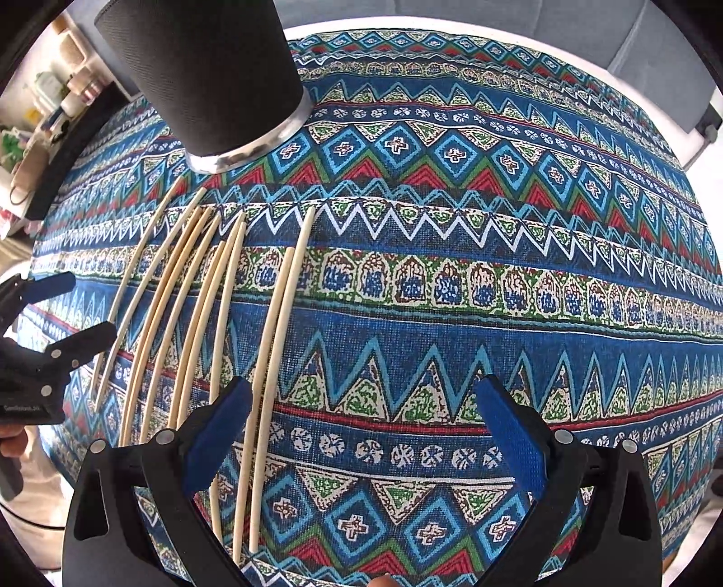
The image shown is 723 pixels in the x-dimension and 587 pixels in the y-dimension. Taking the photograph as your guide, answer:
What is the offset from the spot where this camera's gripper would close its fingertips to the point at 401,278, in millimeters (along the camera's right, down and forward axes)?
(18, -47, 2)

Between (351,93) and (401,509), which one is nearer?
(401,509)

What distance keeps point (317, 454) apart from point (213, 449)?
55 millimetres

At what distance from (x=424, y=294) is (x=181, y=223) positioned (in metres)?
0.165

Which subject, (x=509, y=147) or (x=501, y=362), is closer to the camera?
(x=501, y=362)

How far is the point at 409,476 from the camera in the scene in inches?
4.16

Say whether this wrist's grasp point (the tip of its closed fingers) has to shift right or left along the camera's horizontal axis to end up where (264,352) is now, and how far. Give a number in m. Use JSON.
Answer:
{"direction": "left", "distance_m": 0.047}

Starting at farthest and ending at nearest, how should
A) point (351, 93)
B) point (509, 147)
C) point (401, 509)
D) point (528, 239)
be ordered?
1. point (351, 93)
2. point (509, 147)
3. point (528, 239)
4. point (401, 509)

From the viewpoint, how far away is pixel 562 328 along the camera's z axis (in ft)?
0.375

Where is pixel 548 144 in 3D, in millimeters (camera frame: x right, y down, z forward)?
(139, -116, 147)

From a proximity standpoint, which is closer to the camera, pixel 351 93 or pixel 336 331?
pixel 336 331

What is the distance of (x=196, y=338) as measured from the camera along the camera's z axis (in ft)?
0.429

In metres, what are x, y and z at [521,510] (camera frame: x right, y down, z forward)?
(0.080, 0.105, 0.091)

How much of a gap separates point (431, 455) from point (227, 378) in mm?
105

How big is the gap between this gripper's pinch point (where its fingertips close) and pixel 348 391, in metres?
0.012

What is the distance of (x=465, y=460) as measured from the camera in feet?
0.342

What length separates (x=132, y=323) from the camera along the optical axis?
144 millimetres

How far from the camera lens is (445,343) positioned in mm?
121

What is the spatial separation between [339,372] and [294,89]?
0.628 feet

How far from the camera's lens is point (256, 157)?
0.167 m

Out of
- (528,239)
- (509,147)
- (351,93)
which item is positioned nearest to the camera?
(528,239)

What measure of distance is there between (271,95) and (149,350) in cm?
18.2

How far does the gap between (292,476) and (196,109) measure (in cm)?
21.5

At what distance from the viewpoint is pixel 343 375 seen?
0.401ft

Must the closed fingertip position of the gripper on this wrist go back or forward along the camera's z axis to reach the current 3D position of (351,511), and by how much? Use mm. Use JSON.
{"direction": "back", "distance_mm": 27}

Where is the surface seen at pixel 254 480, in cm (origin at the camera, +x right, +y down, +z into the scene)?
(-5.3, 8.8, 10.9)

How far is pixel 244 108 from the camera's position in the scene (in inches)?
5.31
